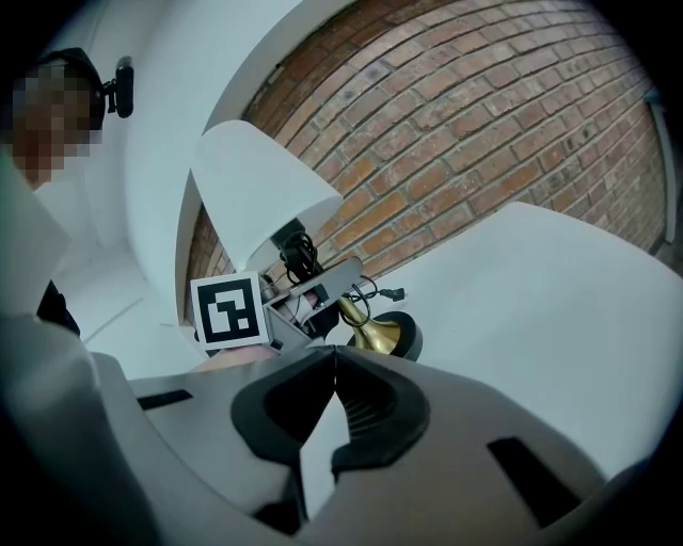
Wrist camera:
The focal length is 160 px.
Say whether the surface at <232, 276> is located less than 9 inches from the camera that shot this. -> Yep
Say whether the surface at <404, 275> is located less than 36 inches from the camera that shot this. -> Yep
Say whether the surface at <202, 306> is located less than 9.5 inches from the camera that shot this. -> Yep
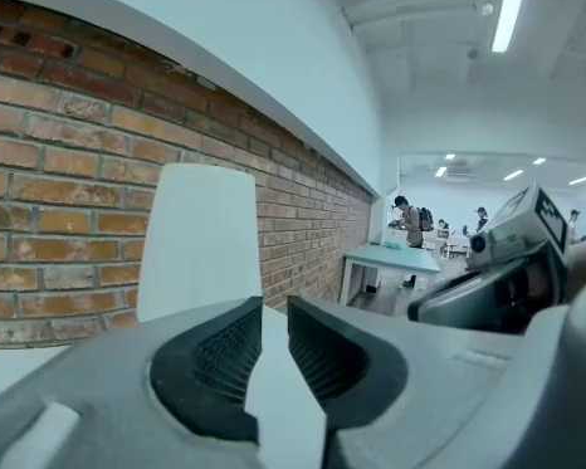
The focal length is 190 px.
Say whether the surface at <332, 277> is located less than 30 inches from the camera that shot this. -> Nope
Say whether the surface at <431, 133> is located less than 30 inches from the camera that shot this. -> Nope
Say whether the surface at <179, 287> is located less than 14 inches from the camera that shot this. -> Yep
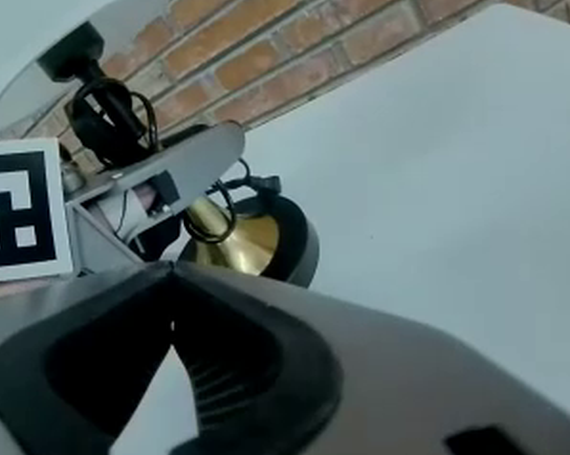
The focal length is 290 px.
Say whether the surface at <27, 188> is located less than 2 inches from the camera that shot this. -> Nope
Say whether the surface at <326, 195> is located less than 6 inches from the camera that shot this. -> Nope
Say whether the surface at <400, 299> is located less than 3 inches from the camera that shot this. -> Nope
